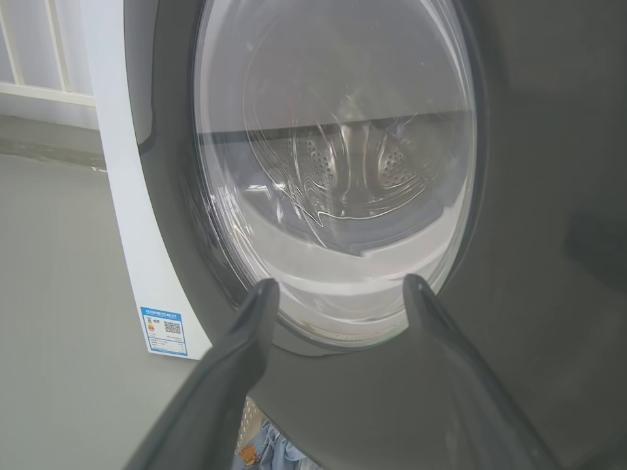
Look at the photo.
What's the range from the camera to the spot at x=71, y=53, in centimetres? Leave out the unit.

116.7

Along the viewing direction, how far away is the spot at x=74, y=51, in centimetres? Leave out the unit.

116.4

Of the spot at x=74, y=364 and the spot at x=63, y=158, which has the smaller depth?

spot at x=74, y=364

